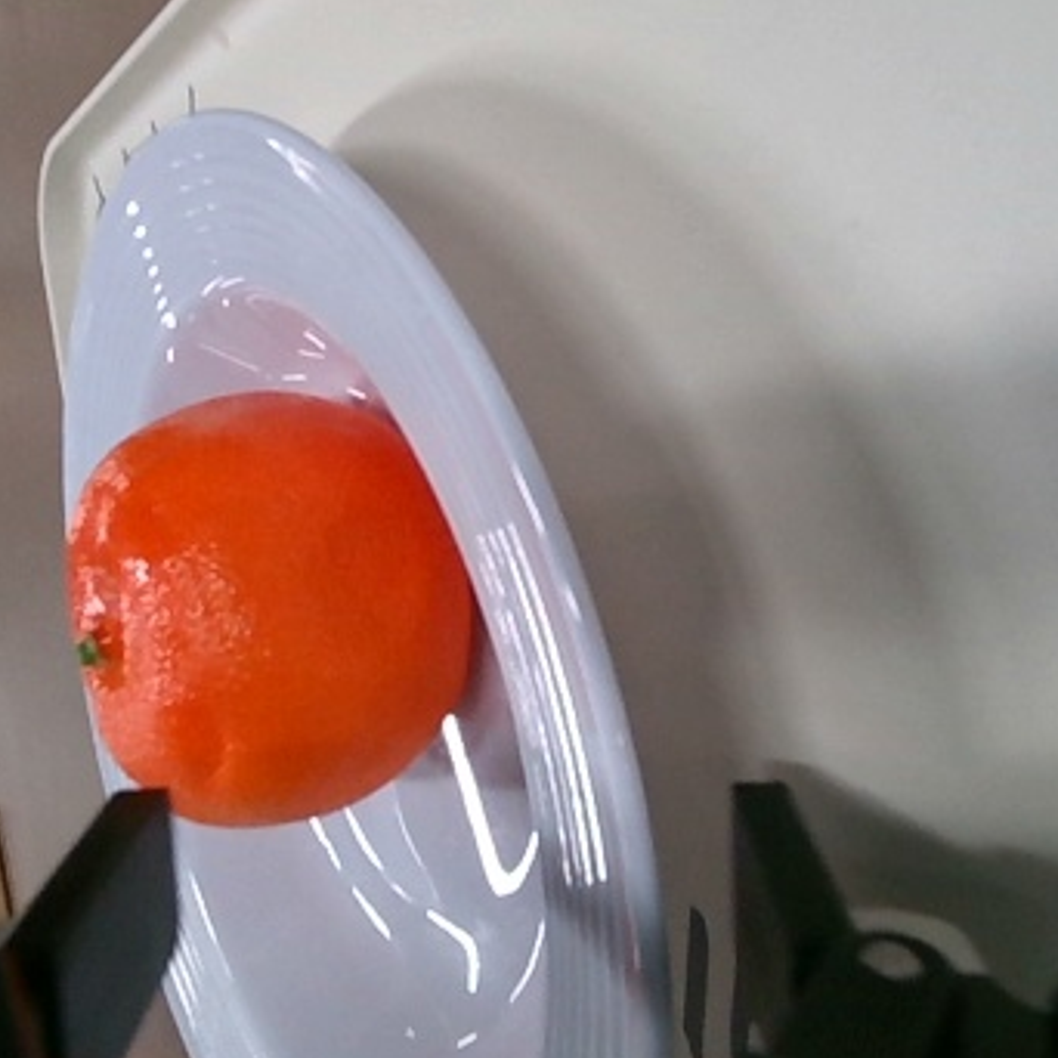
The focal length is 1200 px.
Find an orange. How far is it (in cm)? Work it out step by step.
Pixel: (267, 570)
Opposite edges: (210, 403), (330, 810)
Size in pixels = √((330 − 210)² + (810 − 403)²) = 424 px
True size ≈ 6.7 cm
Distance from the camera = focal length × true size ÷ size in pixels = 1200 × 6.7 ÷ 424 = 19.0 cm
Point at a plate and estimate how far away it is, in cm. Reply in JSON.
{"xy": [425, 954], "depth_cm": 23.9}
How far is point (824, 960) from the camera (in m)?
0.112
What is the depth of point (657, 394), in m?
0.169
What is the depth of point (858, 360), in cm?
14.0
